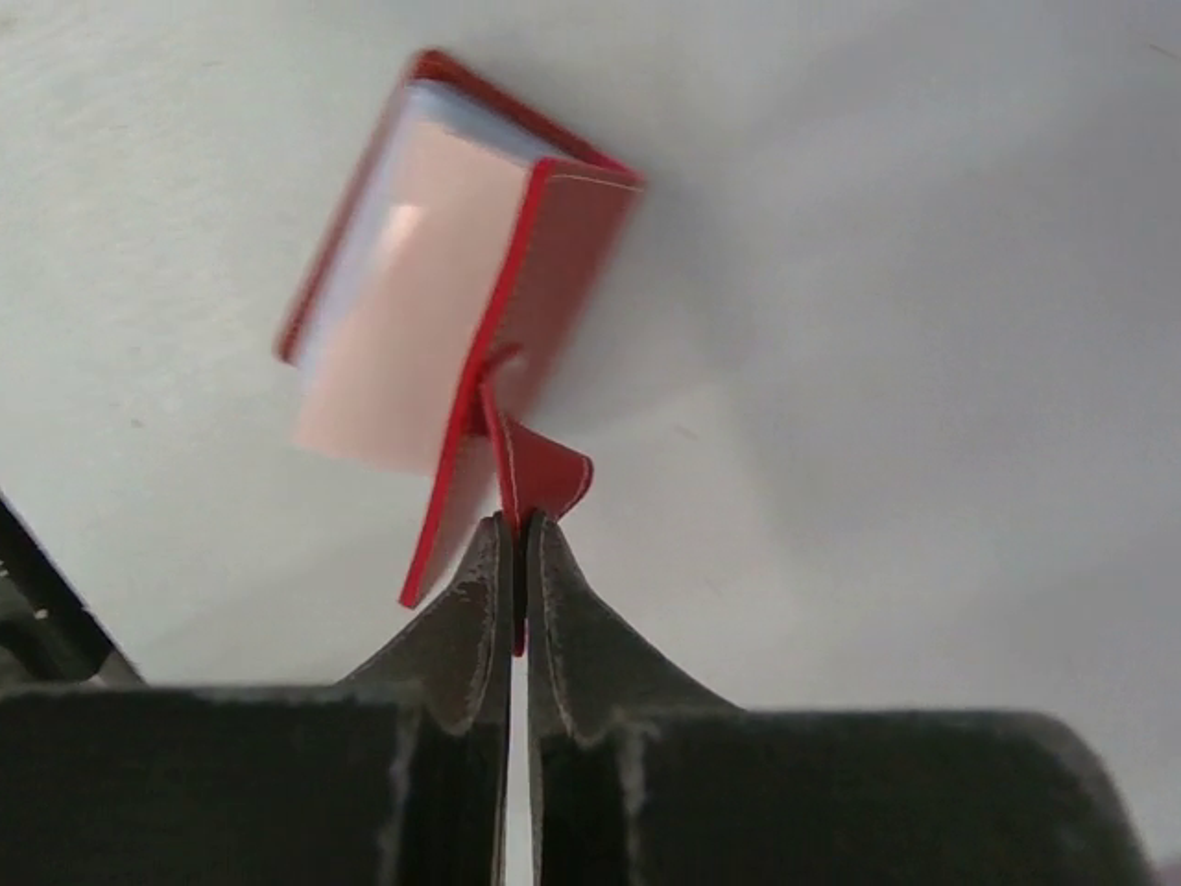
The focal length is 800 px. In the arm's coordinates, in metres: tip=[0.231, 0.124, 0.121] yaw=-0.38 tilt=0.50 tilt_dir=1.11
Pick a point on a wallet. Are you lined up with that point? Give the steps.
Wallet: at (486, 203)
Going straight down, the gripper lands at: (506, 358)
Offset right in the image: about -0.006 m
Offset up in the image: about 0.053 m
Image right, in the arm's axes = (cos(yaw), sin(yaw)) = (cos(-0.38), sin(-0.38)) = (0.929, -0.371)
Image up, in the arm's axes = (-sin(yaw), cos(yaw)) = (0.371, 0.929)
Move = offset right * image right + offset up * image up = -0.006 * (0.929, -0.371) + 0.053 * (0.371, 0.929) = (0.014, 0.051) m
Target = tip + move = (0.231, 0.124) + (0.014, 0.051) = (0.245, 0.175) m
Length of the move = sqrt(0.014^2 + 0.051^2) = 0.053 m
Lined up (within 0.02 m)? 0.053 >= 0.02, so no
